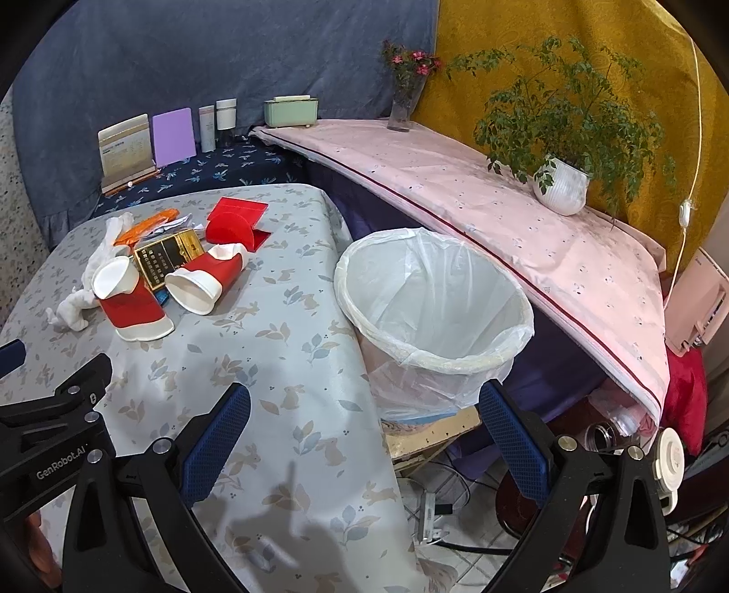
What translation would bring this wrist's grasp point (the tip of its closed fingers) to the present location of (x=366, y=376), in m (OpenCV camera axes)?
(-0.001, 0.027, 0.126)

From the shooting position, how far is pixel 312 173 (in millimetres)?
881

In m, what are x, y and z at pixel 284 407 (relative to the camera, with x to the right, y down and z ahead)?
(-0.066, 0.081, 0.212)

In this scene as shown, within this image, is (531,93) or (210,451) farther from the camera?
(531,93)

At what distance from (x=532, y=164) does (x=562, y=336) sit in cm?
44.2

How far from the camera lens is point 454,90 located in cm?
87.3

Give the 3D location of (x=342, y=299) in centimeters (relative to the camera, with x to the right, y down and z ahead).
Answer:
(-2.5, -0.8, 29.1)

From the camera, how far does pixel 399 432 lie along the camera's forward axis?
1.458ft

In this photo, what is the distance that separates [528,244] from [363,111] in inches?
43.76

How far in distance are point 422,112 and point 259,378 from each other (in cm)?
132.0

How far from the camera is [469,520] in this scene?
0.690 meters

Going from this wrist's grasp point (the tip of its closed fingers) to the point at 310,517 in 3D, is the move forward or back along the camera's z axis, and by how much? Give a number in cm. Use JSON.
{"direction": "forward", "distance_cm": 2.4}

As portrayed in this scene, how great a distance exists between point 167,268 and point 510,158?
0.747 meters

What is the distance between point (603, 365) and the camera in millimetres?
268

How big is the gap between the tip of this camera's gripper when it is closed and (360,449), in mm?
98

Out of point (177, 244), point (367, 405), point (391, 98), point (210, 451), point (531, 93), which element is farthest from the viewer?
point (391, 98)

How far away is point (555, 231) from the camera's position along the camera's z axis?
0.486 metres

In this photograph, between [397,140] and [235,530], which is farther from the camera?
[397,140]

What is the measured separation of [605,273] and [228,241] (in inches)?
26.18

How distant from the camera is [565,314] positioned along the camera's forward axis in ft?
1.023

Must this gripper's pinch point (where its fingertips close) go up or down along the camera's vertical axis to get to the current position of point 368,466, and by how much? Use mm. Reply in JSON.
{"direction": "down", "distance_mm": 83}

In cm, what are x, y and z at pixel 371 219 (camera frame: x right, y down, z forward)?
(1.3, -25.2, 78.9)

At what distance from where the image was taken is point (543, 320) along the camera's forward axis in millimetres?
457

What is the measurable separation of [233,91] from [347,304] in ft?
3.534

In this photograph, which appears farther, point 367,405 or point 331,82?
point 331,82

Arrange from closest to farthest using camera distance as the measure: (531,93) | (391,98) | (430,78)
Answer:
(531,93), (430,78), (391,98)

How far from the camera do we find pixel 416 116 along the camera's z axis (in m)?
1.098
